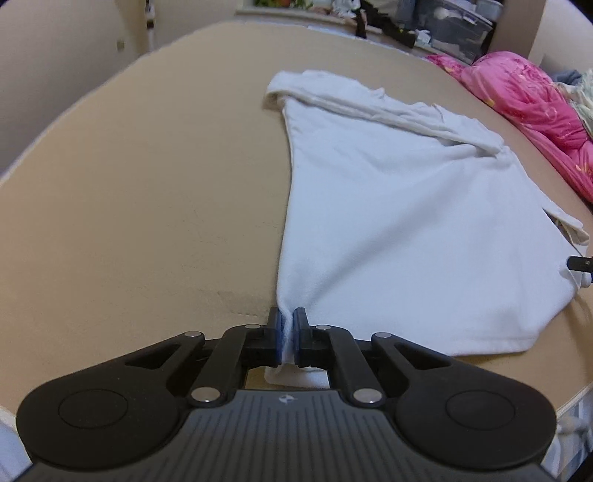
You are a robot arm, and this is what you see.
Q1. Estimate how far from the lens the spot at pixel (211, 83) is.
A1. 413 millimetres

Q2. Estimate how far from the lens the spot at pixel (224, 36) is.
A2. 723 millimetres

Q3. Estimate how far from the lens the spot at pixel (434, 145) is.
A3. 364 millimetres

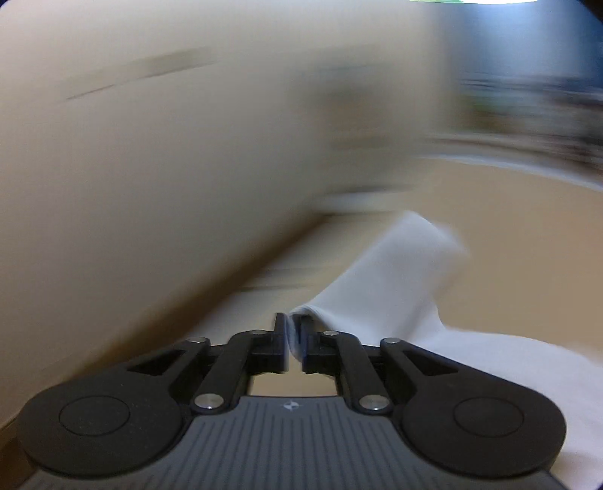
Q4. Estimate how far from the lens the spot at pixel (272, 359) is.
A4. 99 millimetres

Q5. Estimate how far from the lens the spot at pixel (496, 276) is.
A5. 316 millimetres

Q6. Estimate how far from the lens the spot at pixel (480, 256) is.
A6. 359 millimetres

